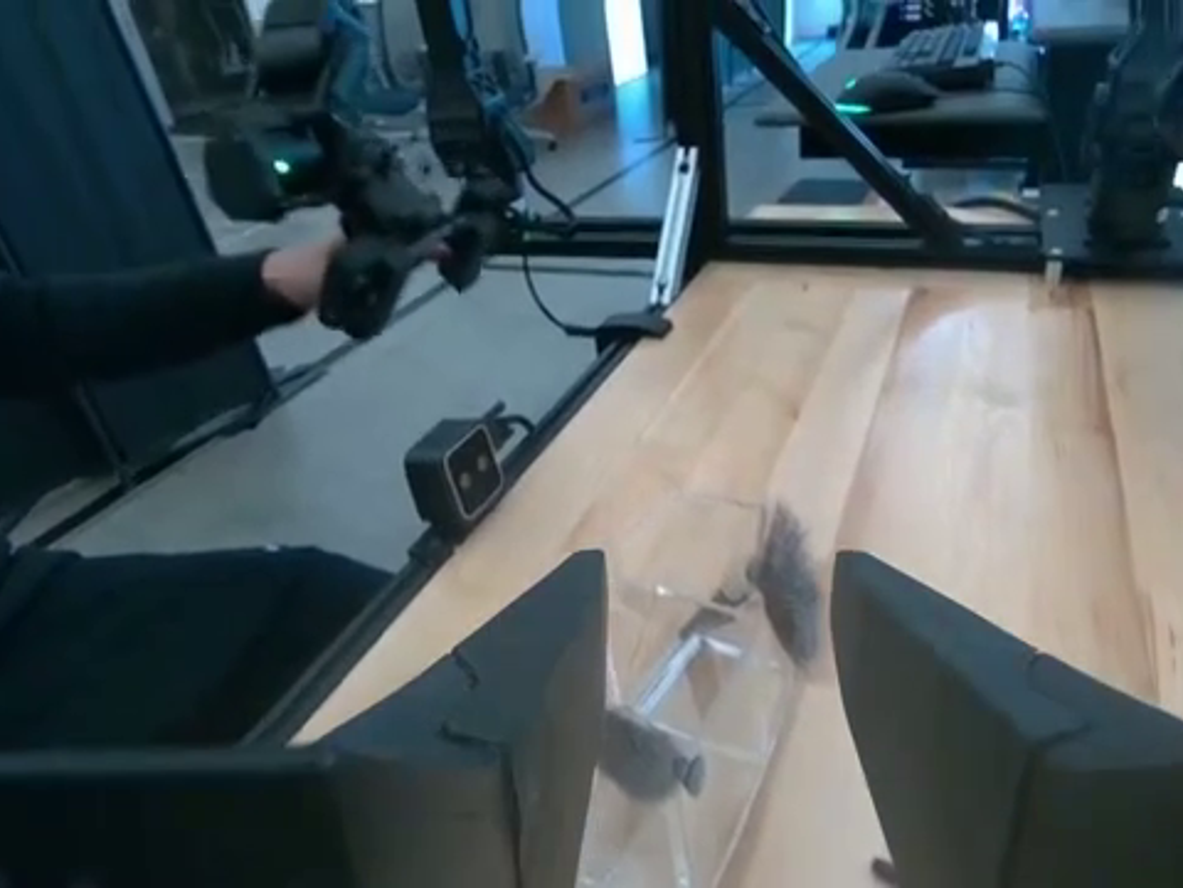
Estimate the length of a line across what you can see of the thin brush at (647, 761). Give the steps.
Physical span ~ 1.8 cm
Edge pixels: (626, 794), (666, 732)
Span in pixels = sqrt((666 - 626)**2 + (794 - 732)**2) = 74 px
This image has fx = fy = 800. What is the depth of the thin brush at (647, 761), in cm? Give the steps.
Depth = focal length * physical span / span in pixels = 800 * 1.8 / 74 = 19.5 cm
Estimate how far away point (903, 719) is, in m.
0.084
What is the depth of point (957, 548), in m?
0.398
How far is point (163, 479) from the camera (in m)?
2.139
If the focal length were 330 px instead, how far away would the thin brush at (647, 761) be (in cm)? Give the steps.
Depth = focal length * physical span / span in pixels = 330 * 1.8 / 74 = 8.0 cm
